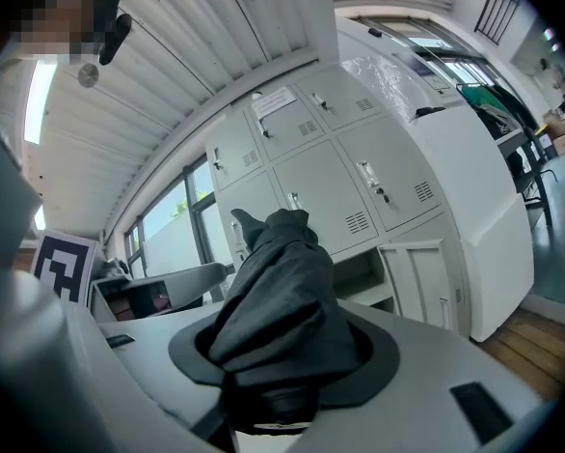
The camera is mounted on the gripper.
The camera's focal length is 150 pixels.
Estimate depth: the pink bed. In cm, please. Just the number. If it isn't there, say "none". none
How far does the spot at (x=357, y=300) lie from the point of view of this shot, in cm? Just the number. 52.8
i need the depth for the spot at (x=155, y=189)
In cm, please. Just the number. 180.9
Where in the image do you see the open locker, and how far from the camera (in cm)? If it isn't there, say "none". (x=357, y=275), 80.6 centimetres
